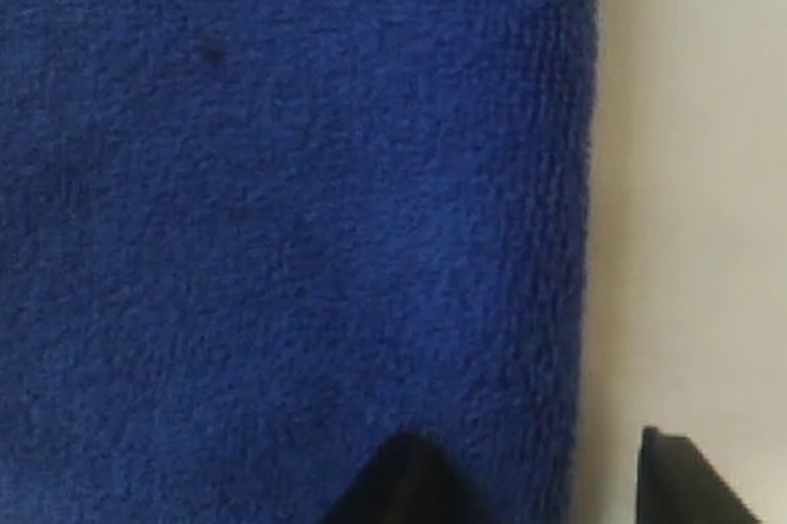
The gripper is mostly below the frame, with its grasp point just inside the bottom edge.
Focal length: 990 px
the blue towel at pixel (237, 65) distance from fingertips (inches) ... 2.6
